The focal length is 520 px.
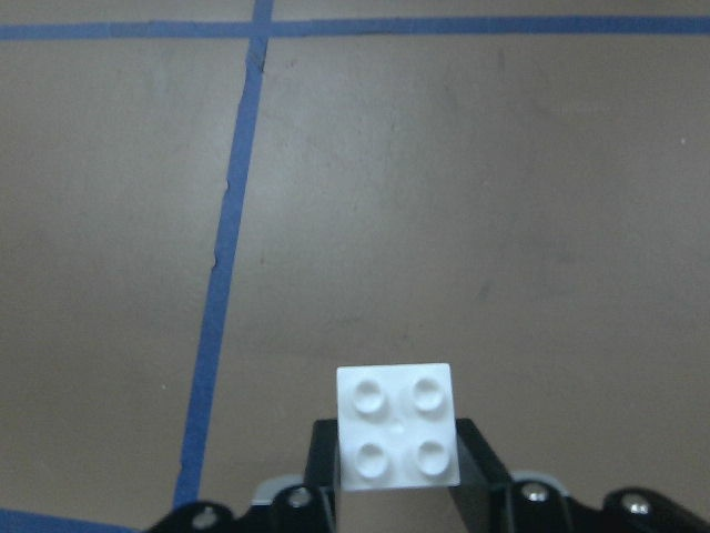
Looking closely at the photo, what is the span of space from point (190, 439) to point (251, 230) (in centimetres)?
10.0

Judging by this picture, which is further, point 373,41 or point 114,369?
point 373,41

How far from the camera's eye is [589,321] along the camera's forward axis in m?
0.221

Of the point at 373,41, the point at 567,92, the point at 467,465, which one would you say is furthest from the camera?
the point at 373,41

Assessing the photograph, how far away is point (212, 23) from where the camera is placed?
298 mm

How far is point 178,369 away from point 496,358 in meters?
0.142

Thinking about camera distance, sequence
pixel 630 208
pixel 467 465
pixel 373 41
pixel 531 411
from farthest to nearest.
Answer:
pixel 373 41
pixel 630 208
pixel 531 411
pixel 467 465

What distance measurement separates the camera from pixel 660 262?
225 mm

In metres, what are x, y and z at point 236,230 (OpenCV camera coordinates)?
(-0.059, -0.018, 0.255)

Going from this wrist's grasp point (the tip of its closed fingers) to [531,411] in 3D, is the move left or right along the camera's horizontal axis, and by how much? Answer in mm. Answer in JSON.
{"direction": "right", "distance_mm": 60}

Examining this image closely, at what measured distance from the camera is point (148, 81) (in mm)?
290

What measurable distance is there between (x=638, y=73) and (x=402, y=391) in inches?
8.46

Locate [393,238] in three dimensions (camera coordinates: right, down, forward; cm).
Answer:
(1.7, -1.3, 24.4)

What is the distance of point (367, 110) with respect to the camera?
267mm

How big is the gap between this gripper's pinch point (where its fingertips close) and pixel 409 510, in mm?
62

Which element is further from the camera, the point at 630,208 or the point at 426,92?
the point at 426,92

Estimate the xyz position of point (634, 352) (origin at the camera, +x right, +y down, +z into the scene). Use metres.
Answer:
(0.115, 0.036, 0.215)

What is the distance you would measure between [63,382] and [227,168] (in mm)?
129

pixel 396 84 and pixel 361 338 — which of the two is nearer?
pixel 361 338

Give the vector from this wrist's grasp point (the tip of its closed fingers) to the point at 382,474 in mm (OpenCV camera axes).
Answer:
(-5, -4, -28)

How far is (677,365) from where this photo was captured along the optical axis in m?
0.211

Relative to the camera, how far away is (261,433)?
223 mm

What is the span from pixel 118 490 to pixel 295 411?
84 millimetres

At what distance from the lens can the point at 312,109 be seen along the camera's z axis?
0.272 meters

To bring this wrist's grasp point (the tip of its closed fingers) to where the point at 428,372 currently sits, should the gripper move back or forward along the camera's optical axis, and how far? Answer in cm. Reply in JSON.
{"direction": "back", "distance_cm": 1.9}

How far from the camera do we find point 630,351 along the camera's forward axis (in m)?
0.215

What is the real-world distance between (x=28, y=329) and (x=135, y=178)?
91mm
